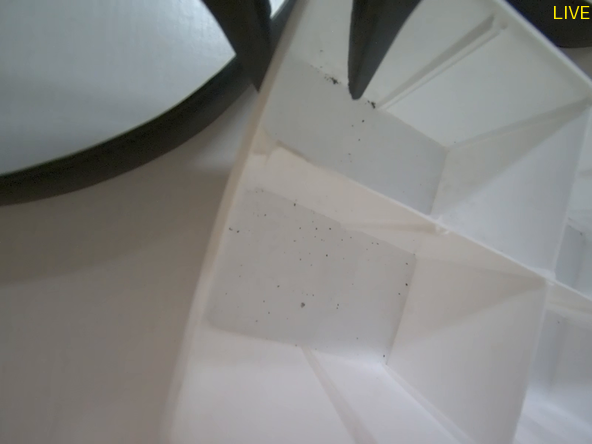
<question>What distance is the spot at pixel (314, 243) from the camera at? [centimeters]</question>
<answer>15.5 cm</answer>
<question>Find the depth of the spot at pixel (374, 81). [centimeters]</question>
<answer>16.0 cm</answer>
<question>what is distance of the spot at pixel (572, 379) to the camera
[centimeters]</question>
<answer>19.3 cm</answer>
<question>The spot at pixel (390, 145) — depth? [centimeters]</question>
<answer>17.4 cm</answer>
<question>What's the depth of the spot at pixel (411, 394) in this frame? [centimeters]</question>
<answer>14.6 cm</answer>
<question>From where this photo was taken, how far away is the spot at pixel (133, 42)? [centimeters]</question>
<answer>13.3 cm</answer>
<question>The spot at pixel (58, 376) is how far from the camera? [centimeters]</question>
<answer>13.1 cm</answer>
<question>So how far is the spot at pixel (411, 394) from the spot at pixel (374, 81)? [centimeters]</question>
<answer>18.6 cm</answer>
